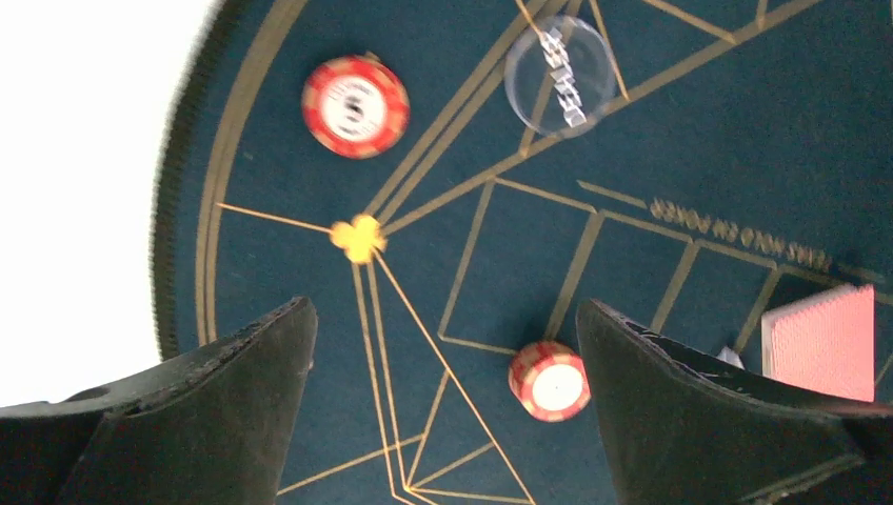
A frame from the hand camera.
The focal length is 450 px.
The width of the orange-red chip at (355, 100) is 0.044 m.
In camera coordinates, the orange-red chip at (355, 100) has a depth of 0.190 m.
